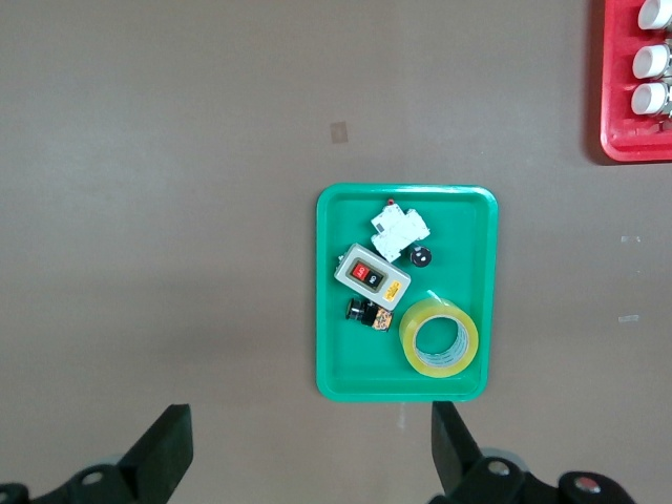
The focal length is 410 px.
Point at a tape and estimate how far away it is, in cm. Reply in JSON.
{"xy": [442, 364], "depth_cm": 61.2}
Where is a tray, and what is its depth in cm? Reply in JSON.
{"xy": [362, 364], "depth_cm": 64.7}
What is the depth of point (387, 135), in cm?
60.0
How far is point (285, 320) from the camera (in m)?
0.638
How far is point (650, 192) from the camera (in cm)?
61.4
